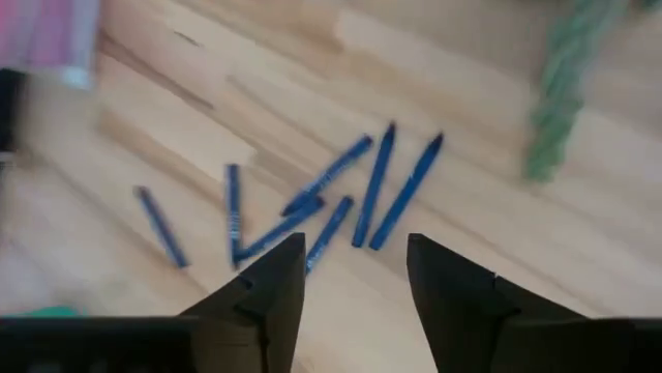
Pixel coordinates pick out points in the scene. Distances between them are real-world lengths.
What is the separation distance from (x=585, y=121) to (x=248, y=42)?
0.229 m

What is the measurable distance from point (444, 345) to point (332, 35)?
21.1 centimetres

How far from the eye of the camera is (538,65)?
0.620 ft

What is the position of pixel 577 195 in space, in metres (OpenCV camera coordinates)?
(0.140, 0.004, 0.187)

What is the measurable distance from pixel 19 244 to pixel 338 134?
16.48 inches

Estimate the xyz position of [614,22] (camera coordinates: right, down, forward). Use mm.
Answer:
(151, -87, 175)

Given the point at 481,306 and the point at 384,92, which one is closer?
the point at 481,306

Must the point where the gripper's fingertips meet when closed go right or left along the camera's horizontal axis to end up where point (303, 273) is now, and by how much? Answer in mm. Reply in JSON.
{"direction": "left", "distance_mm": 18}

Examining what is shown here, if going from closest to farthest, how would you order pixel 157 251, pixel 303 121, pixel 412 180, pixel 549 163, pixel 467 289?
1. pixel 467 289
2. pixel 549 163
3. pixel 412 180
4. pixel 303 121
5. pixel 157 251

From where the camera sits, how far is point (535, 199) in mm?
195

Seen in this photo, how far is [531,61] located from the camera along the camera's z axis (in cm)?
19.0

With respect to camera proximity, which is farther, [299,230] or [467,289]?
[299,230]

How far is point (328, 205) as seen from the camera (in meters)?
0.244

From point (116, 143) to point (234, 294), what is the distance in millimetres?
321

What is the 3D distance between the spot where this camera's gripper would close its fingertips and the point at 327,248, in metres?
0.140

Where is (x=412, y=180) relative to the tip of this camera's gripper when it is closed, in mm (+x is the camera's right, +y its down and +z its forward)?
(44, -24, 111)

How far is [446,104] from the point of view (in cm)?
20.9

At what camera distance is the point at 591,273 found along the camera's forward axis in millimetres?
188

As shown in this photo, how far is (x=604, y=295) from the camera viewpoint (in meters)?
0.186

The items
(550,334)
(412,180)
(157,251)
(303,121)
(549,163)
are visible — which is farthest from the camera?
(157,251)

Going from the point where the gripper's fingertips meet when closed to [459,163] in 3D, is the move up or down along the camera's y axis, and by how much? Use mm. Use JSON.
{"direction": "up", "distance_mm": 34}

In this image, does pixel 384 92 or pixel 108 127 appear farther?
pixel 108 127

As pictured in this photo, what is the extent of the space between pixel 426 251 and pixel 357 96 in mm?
160

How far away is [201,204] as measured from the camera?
0.287m

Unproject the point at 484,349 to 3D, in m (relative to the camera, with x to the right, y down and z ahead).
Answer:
(0.030, 0.031, 0.065)

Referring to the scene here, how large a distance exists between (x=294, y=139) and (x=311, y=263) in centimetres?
9.3

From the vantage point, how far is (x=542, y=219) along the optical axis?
195 millimetres
